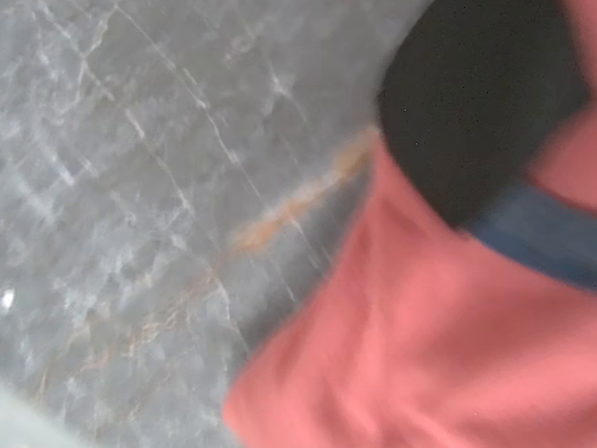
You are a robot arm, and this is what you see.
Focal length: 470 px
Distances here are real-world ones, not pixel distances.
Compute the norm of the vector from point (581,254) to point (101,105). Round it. Around 13 cm.
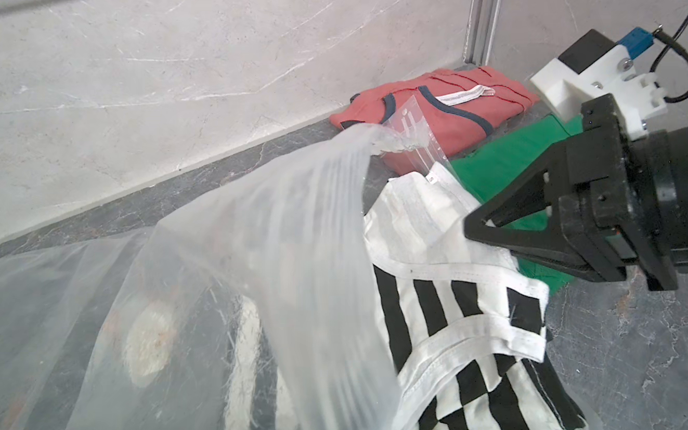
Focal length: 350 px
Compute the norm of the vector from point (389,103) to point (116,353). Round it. Around 46 cm.
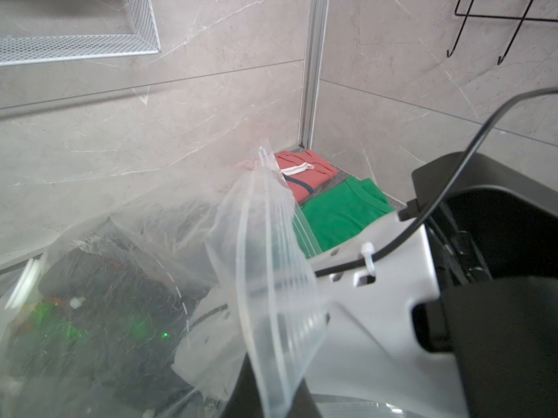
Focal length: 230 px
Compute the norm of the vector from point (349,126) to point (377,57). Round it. Around 17 cm.
